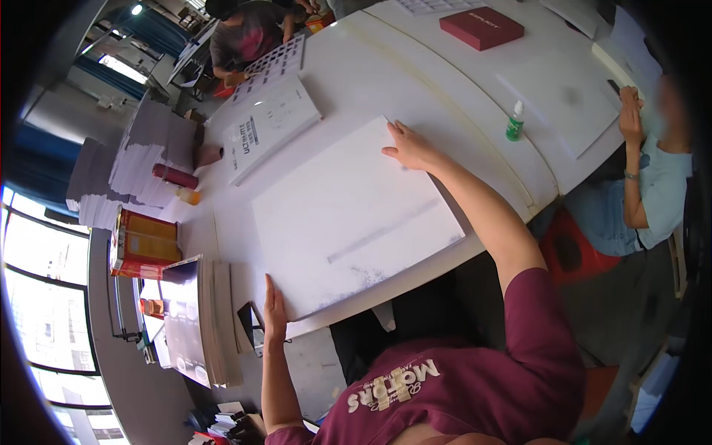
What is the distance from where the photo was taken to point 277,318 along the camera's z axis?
1.486 ft

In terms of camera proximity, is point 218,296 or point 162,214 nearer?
point 218,296

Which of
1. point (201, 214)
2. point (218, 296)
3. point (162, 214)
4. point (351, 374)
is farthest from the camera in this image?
point (162, 214)

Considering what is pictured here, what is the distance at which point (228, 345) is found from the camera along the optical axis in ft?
1.95

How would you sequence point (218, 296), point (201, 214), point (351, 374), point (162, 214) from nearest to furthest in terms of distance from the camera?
point (351, 374) < point (218, 296) < point (201, 214) < point (162, 214)

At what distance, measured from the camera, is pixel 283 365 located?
423mm

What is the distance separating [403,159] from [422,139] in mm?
63

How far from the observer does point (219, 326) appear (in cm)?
59.6

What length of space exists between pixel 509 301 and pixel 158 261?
44.89 inches

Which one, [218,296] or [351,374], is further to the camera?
[218,296]

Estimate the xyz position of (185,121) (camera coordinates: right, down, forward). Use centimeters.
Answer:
(-96.0, -61.5, 93.7)

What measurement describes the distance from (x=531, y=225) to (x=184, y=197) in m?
1.59

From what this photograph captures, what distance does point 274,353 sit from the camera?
1.377ft

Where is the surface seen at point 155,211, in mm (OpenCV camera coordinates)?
(-1239, -109, 1032)

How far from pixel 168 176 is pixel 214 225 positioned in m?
0.35

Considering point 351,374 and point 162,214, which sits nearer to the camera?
point 351,374

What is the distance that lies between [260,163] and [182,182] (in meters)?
0.50

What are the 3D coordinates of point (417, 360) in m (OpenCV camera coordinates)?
(0.095, 0.192, 0.285)

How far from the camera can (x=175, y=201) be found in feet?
3.29

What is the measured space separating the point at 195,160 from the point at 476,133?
1247 millimetres

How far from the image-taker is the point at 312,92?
0.76 meters

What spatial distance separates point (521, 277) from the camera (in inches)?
9.03

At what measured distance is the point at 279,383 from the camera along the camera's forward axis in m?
0.38
